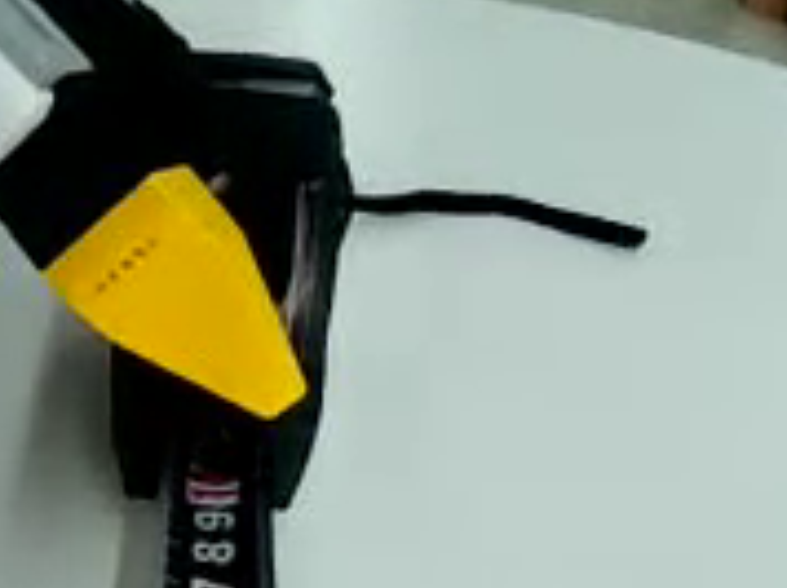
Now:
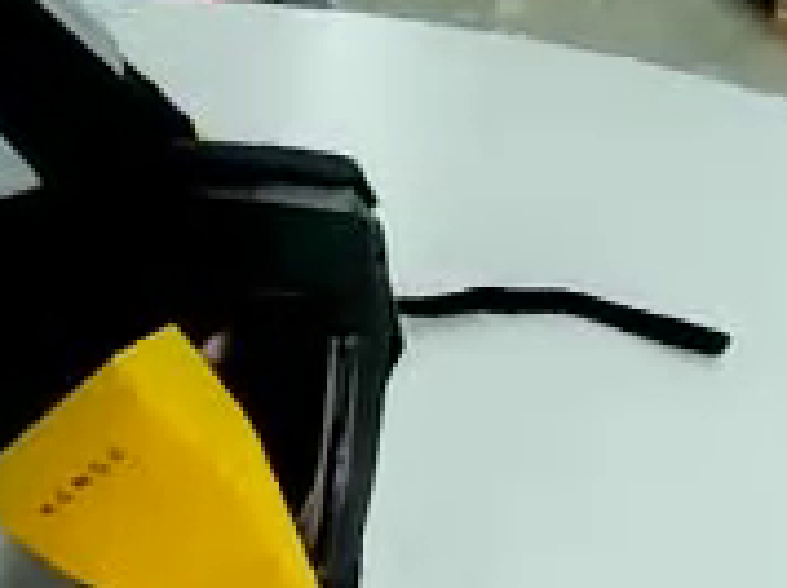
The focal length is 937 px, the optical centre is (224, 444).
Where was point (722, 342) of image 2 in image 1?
[643, 237]
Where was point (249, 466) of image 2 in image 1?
[242, 260]
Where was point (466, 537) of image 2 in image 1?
[413, 373]
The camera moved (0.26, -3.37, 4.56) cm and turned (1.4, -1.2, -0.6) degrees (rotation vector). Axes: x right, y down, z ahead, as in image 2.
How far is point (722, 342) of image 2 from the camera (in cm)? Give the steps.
Match in image 1: (643, 237)
Lens distortion: too large to triangulate
Depth: about 26.3 cm
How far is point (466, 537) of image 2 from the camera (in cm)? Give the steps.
Match in image 1: (413, 373)
Lens distortion: small
Without the rotation = (413, 373) rotated by (-1.4, 1.2, 0.6) degrees = (434, 398)
Parallax in y = 398 - 537 = -139 px
Pixels from centre = 398 - 444 = -46 px
Depth = (focal length * move down - pixels from centre * move ahead) / parallax = (937 * (-3.37) - (-46) * 4.56) / (-139) = (-3157.69 - (-209.76)) / (-139) = -2947.93 / (-139) = 21.2 cm
